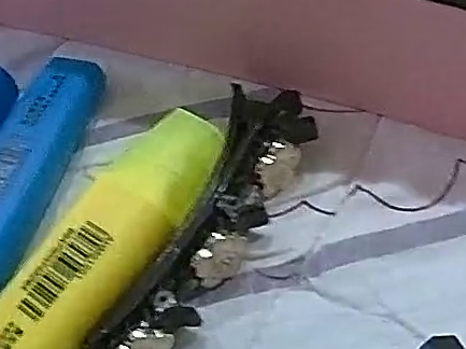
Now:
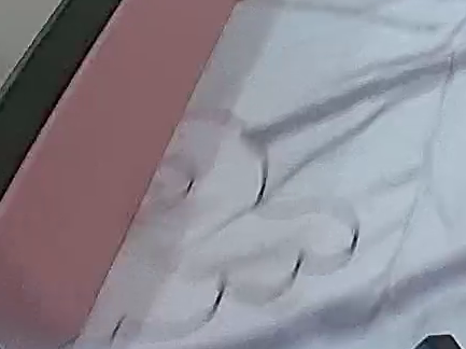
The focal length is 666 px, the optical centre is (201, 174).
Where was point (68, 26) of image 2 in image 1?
out of view
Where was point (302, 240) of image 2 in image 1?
out of view
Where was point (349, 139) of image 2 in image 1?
out of view
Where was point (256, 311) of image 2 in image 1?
out of view
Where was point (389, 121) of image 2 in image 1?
out of view
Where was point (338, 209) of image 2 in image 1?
out of view
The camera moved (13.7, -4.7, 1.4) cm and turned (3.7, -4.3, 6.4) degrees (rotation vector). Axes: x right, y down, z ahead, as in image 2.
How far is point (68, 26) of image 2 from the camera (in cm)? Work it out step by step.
Same point in image 1: out of view, so can't triangulate
Depth by eye ~ 14.3 cm
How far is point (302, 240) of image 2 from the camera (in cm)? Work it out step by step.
Same point in image 1: out of view, so can't triangulate
Depth by eye ~ 15.8 cm
